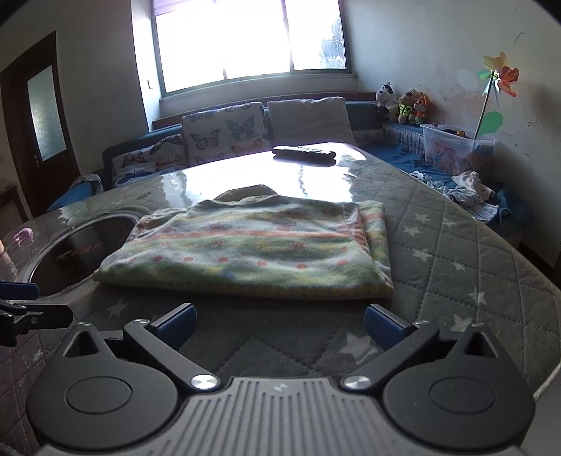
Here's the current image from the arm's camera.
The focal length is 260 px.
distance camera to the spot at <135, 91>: 5 feet
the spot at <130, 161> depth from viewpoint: 5 feet
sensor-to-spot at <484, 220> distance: 3 feet
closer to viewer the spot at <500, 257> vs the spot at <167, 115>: the spot at <500, 257>
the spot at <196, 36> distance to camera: 7 feet
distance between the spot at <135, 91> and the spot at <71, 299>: 7 feet
